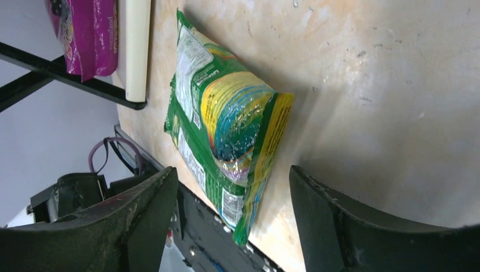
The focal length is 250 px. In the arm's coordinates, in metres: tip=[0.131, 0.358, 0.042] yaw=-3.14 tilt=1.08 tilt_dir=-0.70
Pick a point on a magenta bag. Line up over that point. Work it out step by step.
Magenta bag: pixel (84, 18)
Going straight down, the gripper lands at: (233, 171)
Offset right in the picture ≈ -0.257 m
Offset up in the picture ≈ 0.121 m
Picture right, in the arm's axes = (cos(yaw), sin(yaw)) = (cos(-3.14), sin(-3.14)) = (-1.000, -0.002)
Picture up, in the arm's axes = (-sin(yaw), cos(yaw)) = (0.002, -1.000)
Move = offset right * picture right + offset up * picture up = -0.257 * (-1.000, -0.002) + 0.121 * (0.002, -1.000) = (0.257, -0.120) m
New position = tip + move = (0.131, 0.358) + (0.257, -0.120) = (0.388, 0.238) m
Distance to move = sqrt(0.257^2 + (-0.120)^2) = 0.284 m
Lined up before the move (within 0.02 m)? 0.284 >= 0.02, so no
